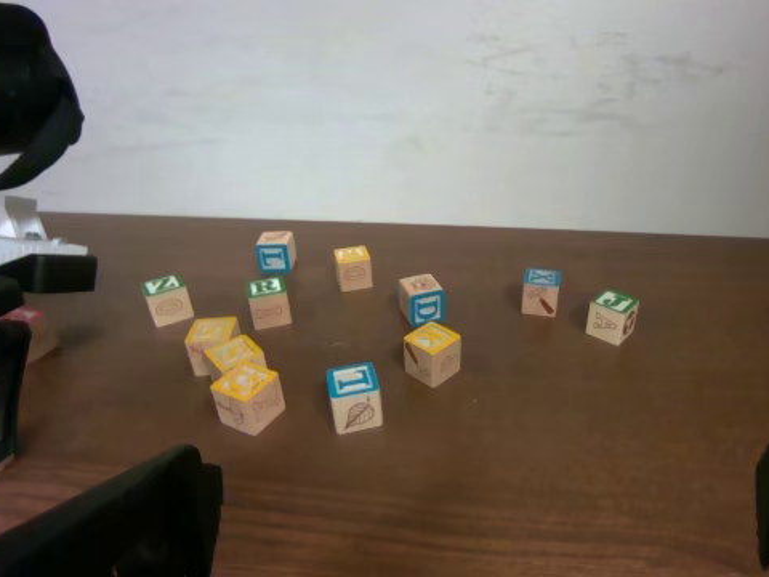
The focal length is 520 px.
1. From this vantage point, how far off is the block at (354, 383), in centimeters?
32.8 centimeters.
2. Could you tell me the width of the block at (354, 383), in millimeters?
29 millimeters.
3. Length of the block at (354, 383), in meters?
0.041 meters.
